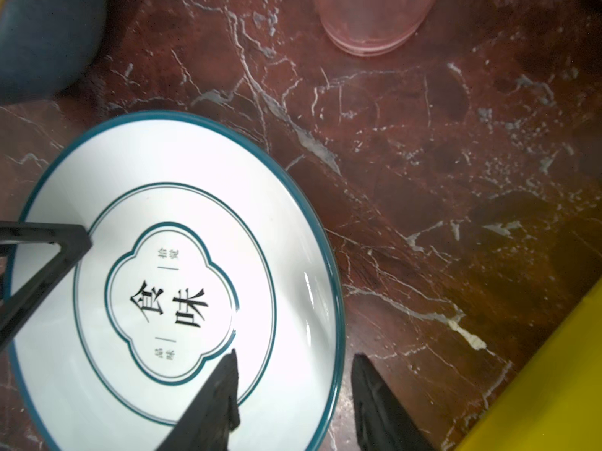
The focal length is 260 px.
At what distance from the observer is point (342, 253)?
151 mm

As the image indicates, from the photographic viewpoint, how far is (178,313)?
0.504 ft

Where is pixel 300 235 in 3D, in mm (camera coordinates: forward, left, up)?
(124, 0, -4)

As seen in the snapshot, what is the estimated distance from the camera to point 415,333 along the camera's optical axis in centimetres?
14.6

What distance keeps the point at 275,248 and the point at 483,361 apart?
123mm

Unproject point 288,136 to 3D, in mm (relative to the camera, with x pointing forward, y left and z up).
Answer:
(153, 8, 50)

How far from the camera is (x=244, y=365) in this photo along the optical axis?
0.144 meters

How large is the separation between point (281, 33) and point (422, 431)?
0.229m

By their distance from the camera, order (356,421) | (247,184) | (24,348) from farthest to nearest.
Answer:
1. (24,348)
2. (247,184)
3. (356,421)

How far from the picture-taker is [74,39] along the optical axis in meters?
0.136

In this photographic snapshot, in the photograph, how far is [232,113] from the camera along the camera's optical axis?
15.8cm

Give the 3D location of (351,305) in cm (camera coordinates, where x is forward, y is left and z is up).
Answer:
(15.2, -2.9, -4.3)

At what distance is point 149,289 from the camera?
0.156 m

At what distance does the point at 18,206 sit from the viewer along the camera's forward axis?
0.190 m

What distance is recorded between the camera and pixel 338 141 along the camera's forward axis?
0.486ft

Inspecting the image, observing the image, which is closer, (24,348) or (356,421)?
(356,421)

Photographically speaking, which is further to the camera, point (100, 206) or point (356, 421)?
point (100, 206)

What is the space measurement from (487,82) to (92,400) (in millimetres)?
285

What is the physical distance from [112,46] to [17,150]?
0.354ft

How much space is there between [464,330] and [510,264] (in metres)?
0.040

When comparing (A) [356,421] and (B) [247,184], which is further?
(B) [247,184]

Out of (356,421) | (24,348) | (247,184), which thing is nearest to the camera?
(356,421)

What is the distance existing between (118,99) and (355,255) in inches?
7.28
